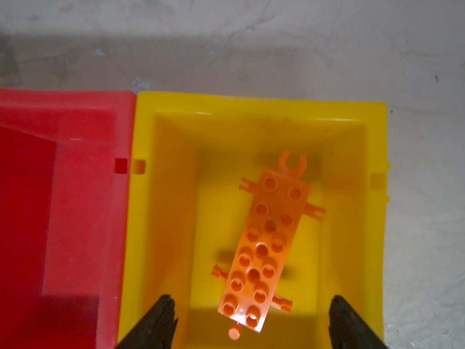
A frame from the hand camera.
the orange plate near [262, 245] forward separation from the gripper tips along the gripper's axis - 5.3 cm
